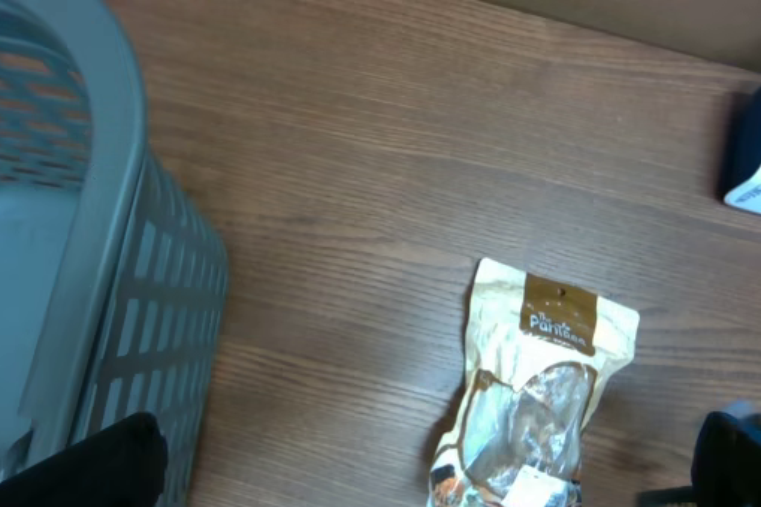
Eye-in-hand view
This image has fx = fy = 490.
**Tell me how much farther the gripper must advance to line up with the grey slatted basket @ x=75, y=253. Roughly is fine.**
7 cm

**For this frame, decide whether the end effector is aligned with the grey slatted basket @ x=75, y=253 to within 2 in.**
no

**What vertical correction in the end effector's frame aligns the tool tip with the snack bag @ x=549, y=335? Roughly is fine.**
down by 16 cm

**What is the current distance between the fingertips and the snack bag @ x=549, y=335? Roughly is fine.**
34 cm

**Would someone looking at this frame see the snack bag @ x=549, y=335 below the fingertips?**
no

